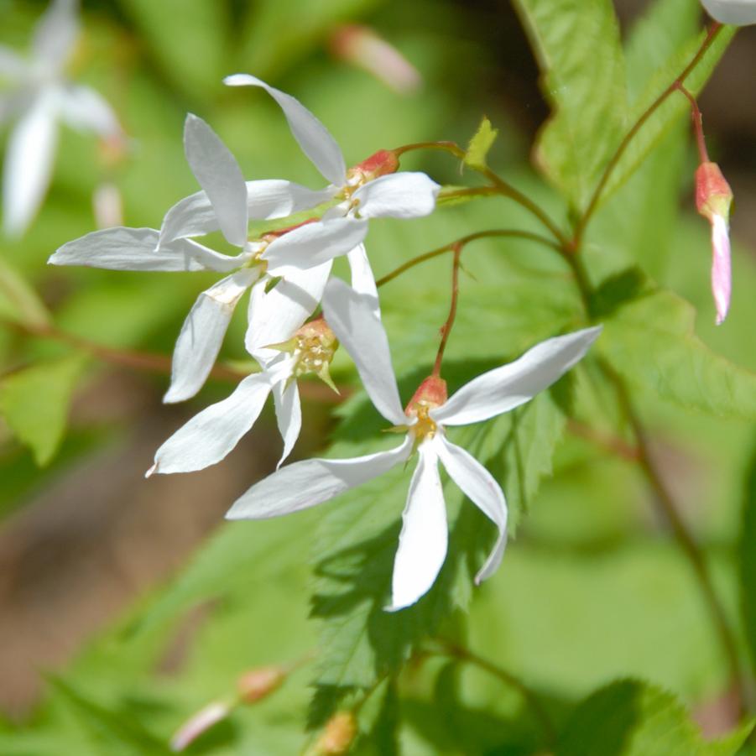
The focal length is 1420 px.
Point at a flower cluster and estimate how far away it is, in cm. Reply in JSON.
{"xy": [314, 338], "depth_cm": 13.2}
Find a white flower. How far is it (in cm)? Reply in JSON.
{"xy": [418, 436], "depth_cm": 13.1}
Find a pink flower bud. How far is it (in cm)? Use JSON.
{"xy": [721, 237], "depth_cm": 13.0}
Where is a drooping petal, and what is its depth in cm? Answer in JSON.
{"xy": [138, 252], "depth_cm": 12.9}
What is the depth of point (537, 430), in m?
0.138
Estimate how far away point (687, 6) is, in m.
0.162
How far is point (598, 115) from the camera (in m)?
0.140
